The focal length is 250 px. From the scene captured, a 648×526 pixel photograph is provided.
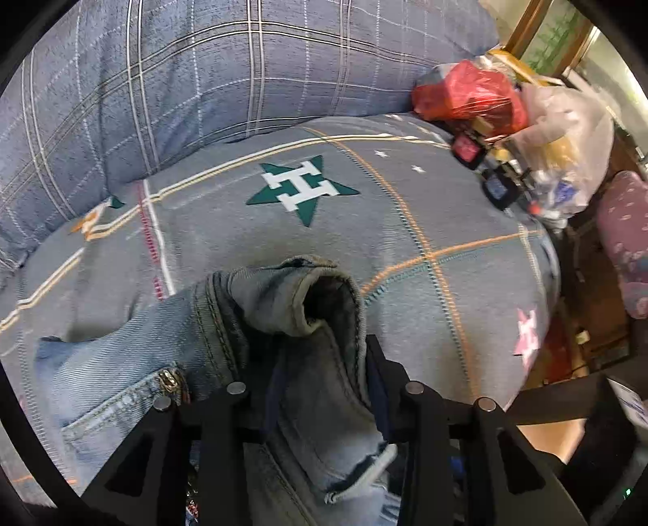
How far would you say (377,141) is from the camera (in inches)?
12.33

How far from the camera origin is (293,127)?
0.33 m

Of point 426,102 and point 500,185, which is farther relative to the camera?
point 426,102

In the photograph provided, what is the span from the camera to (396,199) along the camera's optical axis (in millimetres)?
253

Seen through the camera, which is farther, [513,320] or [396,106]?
[396,106]

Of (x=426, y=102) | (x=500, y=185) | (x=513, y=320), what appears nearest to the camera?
(x=513, y=320)

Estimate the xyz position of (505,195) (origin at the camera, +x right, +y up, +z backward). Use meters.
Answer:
(0.280, 0.126, -0.291)

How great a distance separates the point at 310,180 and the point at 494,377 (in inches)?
11.38

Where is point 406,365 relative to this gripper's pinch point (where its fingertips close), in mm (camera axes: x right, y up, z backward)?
(63, -32, -43)

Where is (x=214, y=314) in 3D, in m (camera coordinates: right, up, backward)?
(-0.060, -0.021, -0.128)

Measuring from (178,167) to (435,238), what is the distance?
1.031 ft

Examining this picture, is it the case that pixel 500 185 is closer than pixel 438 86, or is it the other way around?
pixel 500 185

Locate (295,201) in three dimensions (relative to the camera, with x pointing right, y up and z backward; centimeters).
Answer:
(-2.6, 7.2, -22.7)

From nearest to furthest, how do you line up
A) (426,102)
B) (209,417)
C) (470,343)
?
(209,417) < (470,343) < (426,102)

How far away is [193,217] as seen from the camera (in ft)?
0.67

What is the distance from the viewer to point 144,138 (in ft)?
0.70

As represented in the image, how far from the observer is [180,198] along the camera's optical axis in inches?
8.52

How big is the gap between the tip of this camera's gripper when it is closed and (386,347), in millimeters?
67

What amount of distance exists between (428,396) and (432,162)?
1.156 feet

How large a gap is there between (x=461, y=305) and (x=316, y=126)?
0.31m

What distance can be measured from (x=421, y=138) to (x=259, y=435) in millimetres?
446

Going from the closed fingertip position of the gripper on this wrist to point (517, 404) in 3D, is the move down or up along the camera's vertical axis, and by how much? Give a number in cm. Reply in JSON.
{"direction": "down", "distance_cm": 12.2}

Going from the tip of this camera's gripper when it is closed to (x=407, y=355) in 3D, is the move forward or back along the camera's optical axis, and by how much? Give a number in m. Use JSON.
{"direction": "forward", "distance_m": 0.047}

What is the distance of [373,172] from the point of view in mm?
269

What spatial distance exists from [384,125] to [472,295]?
11.85 inches

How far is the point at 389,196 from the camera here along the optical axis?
253 mm

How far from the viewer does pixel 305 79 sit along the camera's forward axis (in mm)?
283
